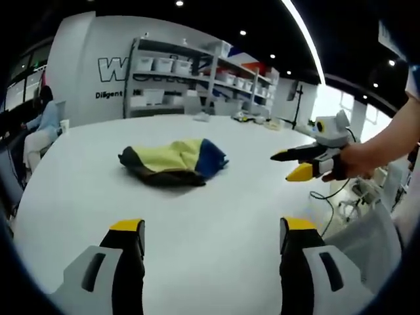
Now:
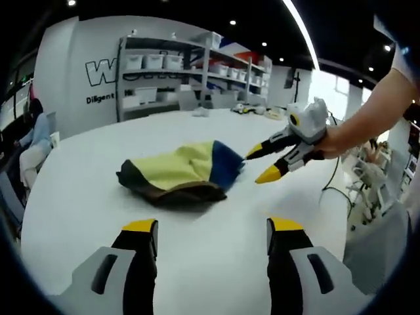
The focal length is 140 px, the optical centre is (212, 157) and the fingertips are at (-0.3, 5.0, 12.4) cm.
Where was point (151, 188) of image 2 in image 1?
[145, 169]
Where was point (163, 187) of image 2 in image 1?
[154, 169]
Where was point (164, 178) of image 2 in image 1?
[157, 164]
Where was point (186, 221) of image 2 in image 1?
[168, 197]
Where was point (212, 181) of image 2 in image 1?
[196, 170]
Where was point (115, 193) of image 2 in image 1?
[115, 172]
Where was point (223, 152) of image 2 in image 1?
[209, 148]
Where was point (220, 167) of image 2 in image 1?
[205, 160]
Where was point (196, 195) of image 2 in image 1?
[178, 177]
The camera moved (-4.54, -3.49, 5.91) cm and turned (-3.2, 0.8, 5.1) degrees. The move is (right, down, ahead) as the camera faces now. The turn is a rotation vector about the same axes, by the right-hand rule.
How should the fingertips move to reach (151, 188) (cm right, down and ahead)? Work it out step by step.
In image 1: (145, 169)
Lens distortion: small
Without the rotation = (145, 169) rotated by (3.2, -0.8, -5.1) degrees = (144, 167)
Parallax in y = 167 - 188 = -21 px
Pixels from centre = 167 - 157 = 10 px
Depth = (focal length × move down - pixels from centre × move ahead) / parallax = (140 × (-3.49) - 10 × 5.91) / (-21) = (-488.6 - 59.1) / (-21) = -547.7 / (-21) = 26.1 cm
Right of the camera ≈ -12.4 cm
Down from the camera ≈ 6.3 cm
From the fingertips = (right, down, depth) - fingertips = (-12.4, 6.3, 26.1) - (-0.3, 5.0, 12.4) = (-12.1, 1.3, 13.7) cm
If I closed now, would that point be between the fingertips? no
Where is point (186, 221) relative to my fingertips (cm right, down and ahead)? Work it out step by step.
In image 1: (168, 197)
Lens distortion: too large to triangulate
Estimated depth ≈ 22.9 cm
Right of the camera ≈ -4.8 cm
Down from the camera ≈ 11.6 cm
From the fingertips = (right, down, depth) - fingertips = (-4.8, 11.6, 22.9) - (-0.3, 5.0, 12.4) = (-4.5, 6.6, 10.5) cm
If I closed now, would that point be between the fingertips? no
